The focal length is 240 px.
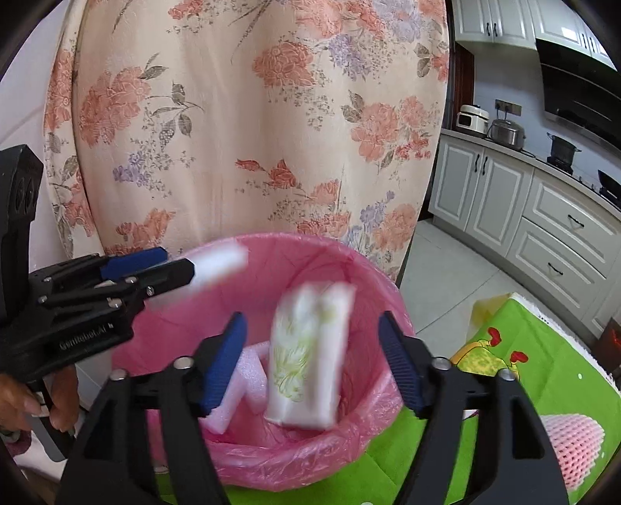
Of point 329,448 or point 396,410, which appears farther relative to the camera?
point 396,410

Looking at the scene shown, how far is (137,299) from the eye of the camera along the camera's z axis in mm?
104

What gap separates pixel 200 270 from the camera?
0.815ft

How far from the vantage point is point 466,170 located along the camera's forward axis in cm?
132.2

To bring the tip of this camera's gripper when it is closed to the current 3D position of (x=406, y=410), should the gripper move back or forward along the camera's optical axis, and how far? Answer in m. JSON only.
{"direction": "forward", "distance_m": 0.038}

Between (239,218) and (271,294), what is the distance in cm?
12.8

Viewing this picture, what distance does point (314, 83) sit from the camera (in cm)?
24.6

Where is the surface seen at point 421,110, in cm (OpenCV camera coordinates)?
(21.6, -28.7, 37.2)

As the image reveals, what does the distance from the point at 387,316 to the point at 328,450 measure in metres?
0.077

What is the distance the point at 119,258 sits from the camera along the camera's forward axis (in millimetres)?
137

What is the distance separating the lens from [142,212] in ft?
0.780

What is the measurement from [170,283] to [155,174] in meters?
0.189

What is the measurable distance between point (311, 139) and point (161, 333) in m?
0.295

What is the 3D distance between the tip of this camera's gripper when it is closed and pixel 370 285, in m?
0.096

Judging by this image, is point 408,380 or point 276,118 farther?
point 276,118

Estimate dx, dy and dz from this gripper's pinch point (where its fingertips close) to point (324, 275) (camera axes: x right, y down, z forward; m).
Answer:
(0.012, -0.016, 0.137)

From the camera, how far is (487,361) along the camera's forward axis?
195 millimetres

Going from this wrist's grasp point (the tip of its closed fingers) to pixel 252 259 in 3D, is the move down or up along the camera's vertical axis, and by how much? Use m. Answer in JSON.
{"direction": "up", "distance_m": 0.033}

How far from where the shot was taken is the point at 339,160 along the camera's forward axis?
332mm

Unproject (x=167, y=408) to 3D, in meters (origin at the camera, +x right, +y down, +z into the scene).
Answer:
(-0.041, 0.043, 0.048)

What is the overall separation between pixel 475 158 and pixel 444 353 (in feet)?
4.082

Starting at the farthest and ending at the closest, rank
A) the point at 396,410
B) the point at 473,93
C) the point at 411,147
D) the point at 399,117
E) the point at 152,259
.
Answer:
the point at 473,93 → the point at 411,147 → the point at 399,117 → the point at 152,259 → the point at 396,410

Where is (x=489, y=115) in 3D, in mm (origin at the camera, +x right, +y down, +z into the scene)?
(1507, -1198, 1339)

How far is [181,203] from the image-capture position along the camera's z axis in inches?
11.28

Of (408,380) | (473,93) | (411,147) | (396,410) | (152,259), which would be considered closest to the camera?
(408,380)

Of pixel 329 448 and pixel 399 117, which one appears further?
pixel 399 117

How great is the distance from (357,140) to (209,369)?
1.238 feet
